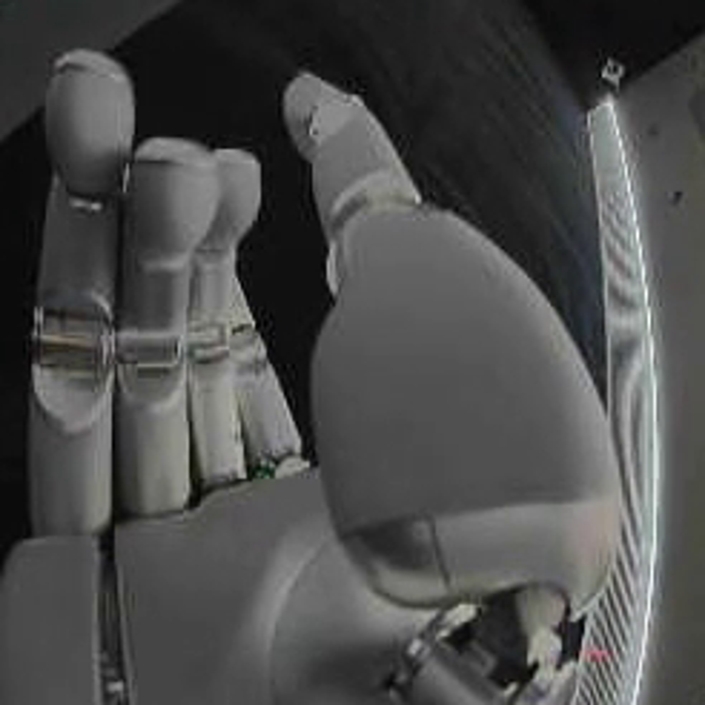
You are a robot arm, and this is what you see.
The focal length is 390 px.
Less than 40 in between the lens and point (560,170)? No.
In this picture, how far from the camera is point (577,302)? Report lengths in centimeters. 150.0 cm.
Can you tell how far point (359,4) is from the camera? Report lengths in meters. 0.955 m.
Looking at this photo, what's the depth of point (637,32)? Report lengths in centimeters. 200.5 cm.
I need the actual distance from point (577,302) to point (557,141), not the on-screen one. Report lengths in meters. 0.738 m.
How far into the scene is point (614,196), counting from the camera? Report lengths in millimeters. 1899 mm.
